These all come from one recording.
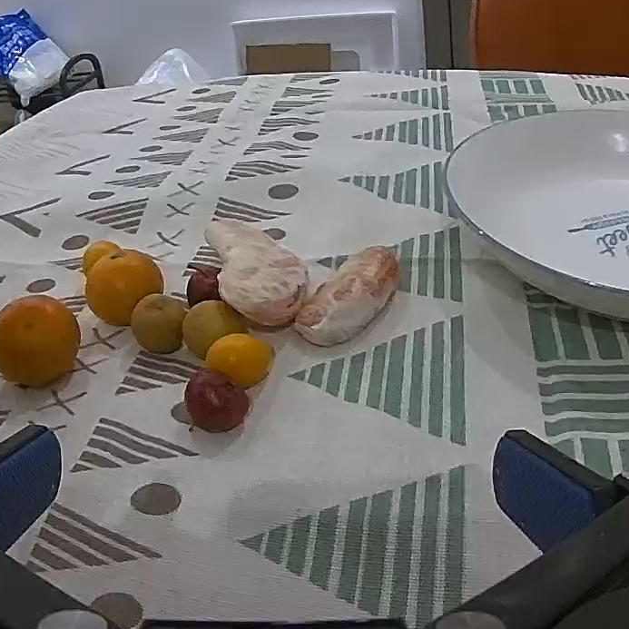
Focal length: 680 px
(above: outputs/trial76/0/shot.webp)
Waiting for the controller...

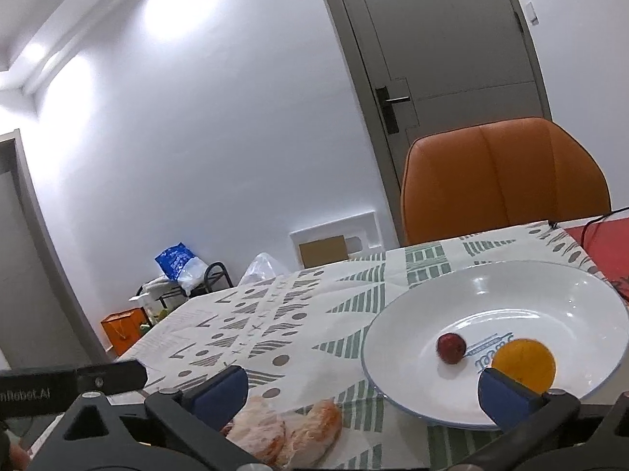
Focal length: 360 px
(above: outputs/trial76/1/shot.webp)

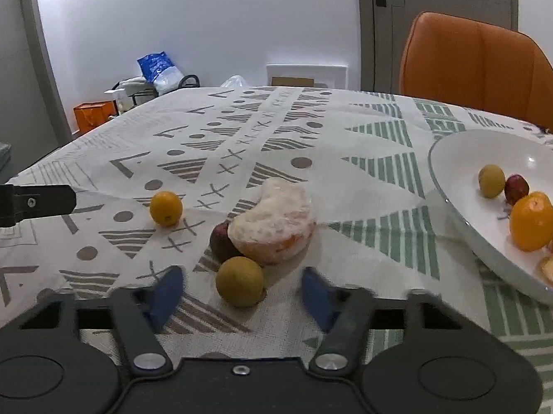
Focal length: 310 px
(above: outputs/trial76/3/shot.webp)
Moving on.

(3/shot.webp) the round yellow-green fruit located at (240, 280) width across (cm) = 2.5
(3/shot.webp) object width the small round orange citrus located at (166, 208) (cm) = 2.5
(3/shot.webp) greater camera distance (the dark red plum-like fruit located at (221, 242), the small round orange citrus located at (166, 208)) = small round orange citrus
